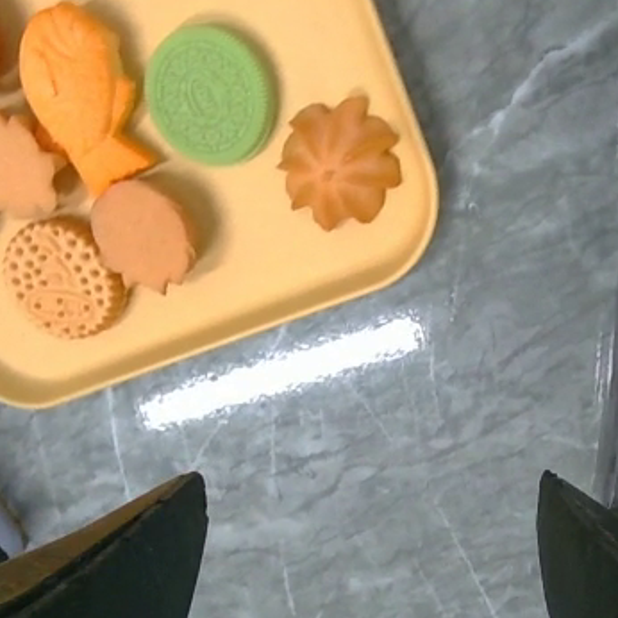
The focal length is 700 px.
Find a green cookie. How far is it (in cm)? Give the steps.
Position in the image: (213, 91)
Edges: (145, 94), (275, 94)
Size in pixels = 275 − 145 = 130 px
Actual size ≈ 4.5 cm
Depth = focal length × actual size / size in pixels = 700 × 4.5 / 130 = 24.2 cm
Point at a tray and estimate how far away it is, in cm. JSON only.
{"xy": [345, 249], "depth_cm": 26.0}
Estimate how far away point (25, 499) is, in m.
0.34
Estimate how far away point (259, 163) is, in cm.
25.0
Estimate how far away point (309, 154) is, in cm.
23.9
